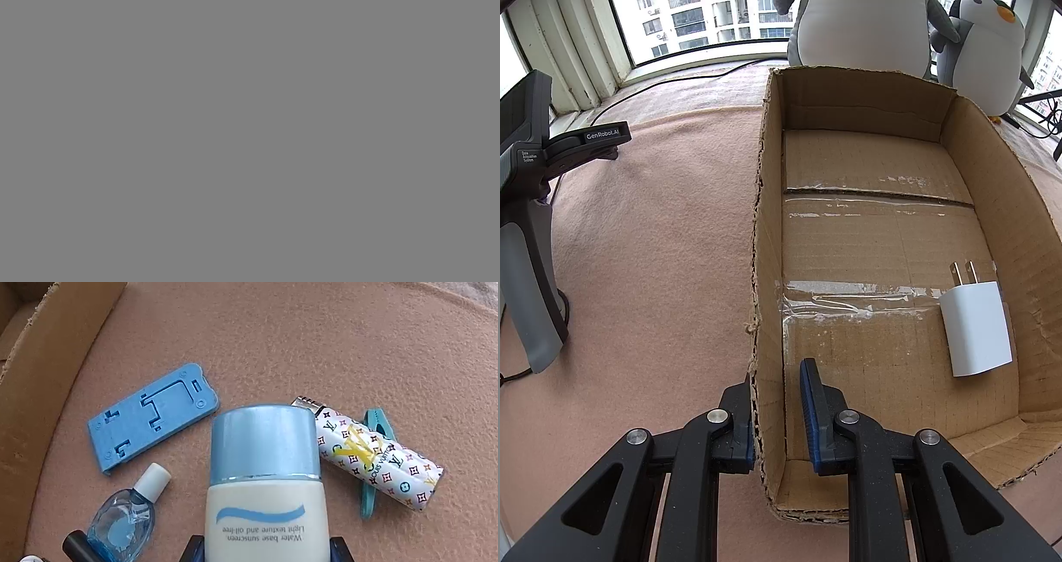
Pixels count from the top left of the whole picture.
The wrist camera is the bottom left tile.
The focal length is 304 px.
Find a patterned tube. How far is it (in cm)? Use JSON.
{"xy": [383, 459], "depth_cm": 12.7}
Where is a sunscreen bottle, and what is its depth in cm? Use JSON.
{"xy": [266, 543], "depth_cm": 9.8}
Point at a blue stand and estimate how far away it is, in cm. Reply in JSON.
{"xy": [152, 424], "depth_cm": 16.1}
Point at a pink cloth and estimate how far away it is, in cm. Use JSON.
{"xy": [411, 362], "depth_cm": 16.9}
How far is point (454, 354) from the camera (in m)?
0.170
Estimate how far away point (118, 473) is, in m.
0.158
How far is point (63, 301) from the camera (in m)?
0.136
